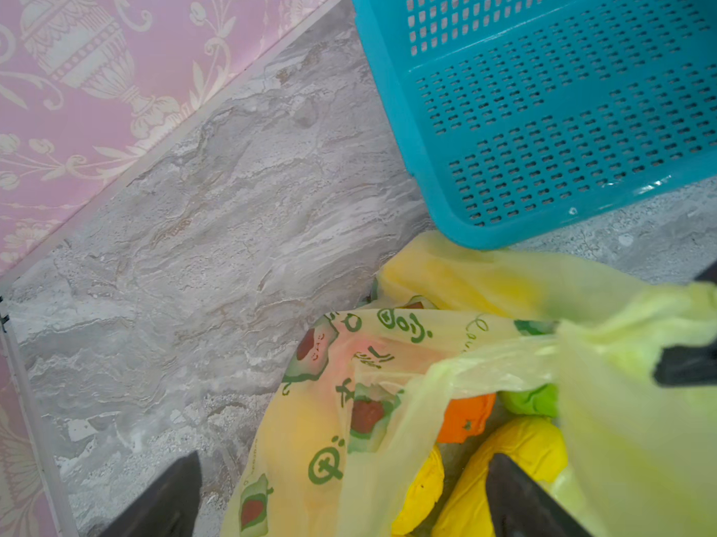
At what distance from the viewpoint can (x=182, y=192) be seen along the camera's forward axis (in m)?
0.390

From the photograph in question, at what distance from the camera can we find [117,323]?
1.180ft

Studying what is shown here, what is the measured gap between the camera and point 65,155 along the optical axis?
0.380 meters

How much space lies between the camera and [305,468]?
20.6 cm

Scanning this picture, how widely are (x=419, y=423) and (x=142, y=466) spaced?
311 millimetres

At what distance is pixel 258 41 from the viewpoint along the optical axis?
42.8 centimetres

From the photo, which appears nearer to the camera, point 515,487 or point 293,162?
point 515,487

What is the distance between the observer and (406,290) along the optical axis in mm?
259

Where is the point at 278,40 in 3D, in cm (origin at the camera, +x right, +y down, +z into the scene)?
(-10.0, -26.2, 42.5)

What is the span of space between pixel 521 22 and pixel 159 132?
1.388 ft

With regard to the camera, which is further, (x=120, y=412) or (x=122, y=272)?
(x=122, y=272)

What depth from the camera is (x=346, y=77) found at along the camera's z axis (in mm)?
392

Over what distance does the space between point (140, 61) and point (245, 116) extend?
0.379ft

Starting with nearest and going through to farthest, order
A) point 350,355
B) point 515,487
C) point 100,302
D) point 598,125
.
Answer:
point 515,487, point 350,355, point 598,125, point 100,302

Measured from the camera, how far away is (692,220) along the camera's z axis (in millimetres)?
292

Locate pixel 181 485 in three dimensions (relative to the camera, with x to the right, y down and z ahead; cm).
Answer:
(-4.4, 5.1, 8.3)

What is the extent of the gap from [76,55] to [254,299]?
0.280m

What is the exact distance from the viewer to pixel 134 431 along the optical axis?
324mm

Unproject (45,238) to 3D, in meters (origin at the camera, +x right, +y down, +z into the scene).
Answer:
(-0.409, -0.036, 0.432)

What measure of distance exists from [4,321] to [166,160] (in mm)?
281

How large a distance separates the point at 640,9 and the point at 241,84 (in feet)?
1.366

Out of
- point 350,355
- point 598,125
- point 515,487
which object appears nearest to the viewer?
point 515,487

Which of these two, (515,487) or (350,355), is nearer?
(515,487)
